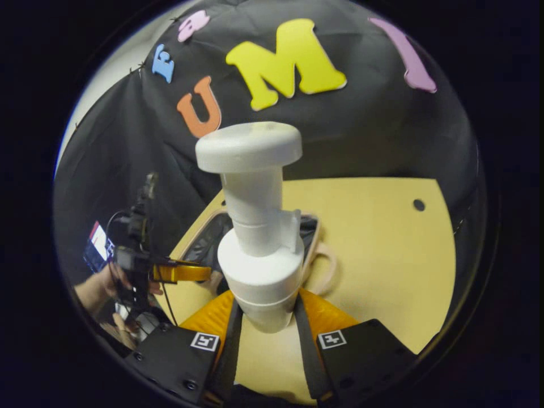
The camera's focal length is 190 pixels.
camera range to the spot at (252, 205) (inches)	2.5
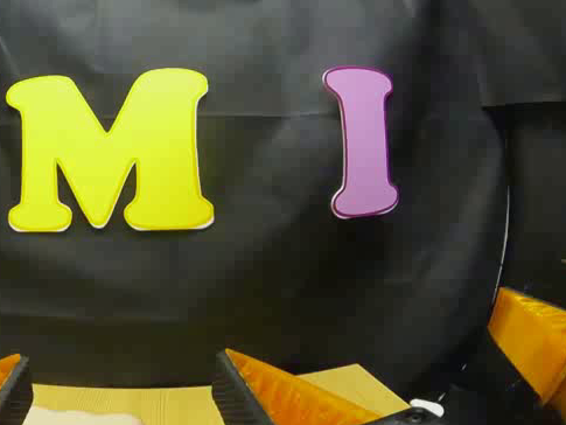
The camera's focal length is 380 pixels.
camera range to the wooden table at (190, 411) (inches)	20.1
